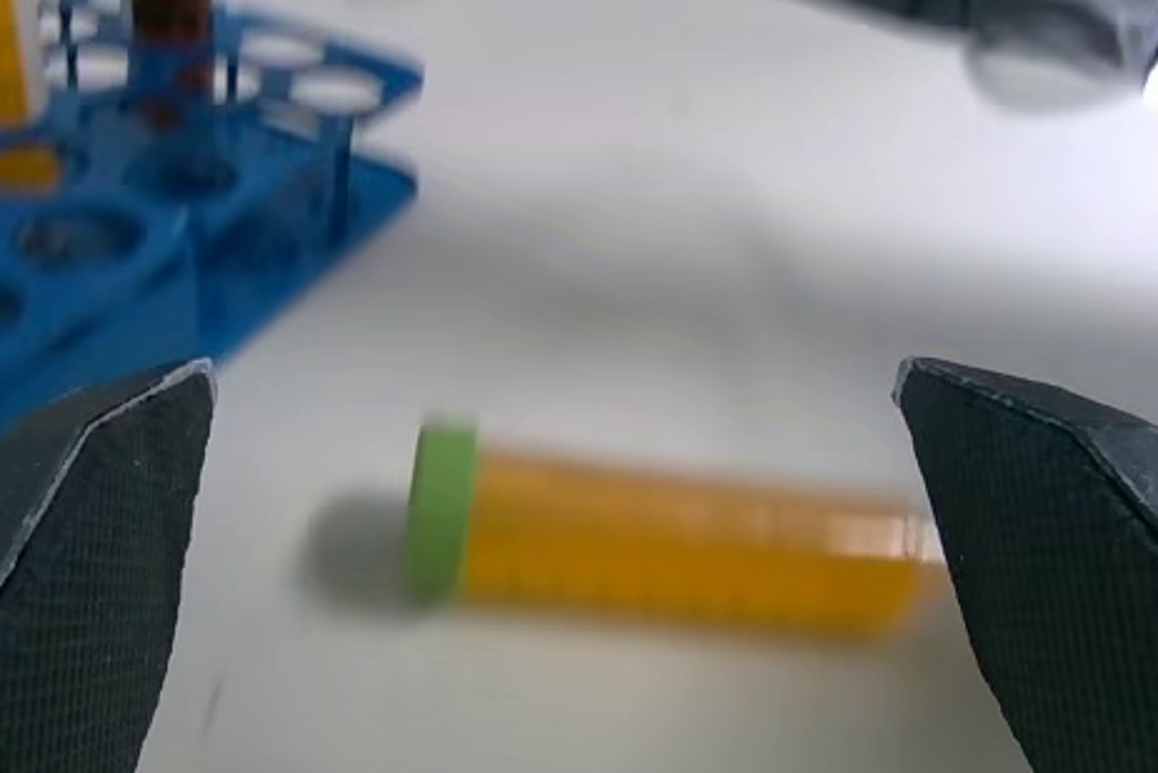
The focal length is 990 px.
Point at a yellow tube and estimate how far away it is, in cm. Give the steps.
Location: (508, 529)
Edge pixels: (665, 619), (681, 477)
Size in pixels = √((681 − 665)² + (619 − 477)²) = 143 px
Real size ≈ 3.0 cm
Depth = focal length × real size / size in pixels = 990 × 3.0 / 143 = 20.8 cm
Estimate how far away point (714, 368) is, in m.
0.277
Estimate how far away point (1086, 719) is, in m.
0.069
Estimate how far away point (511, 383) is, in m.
0.265
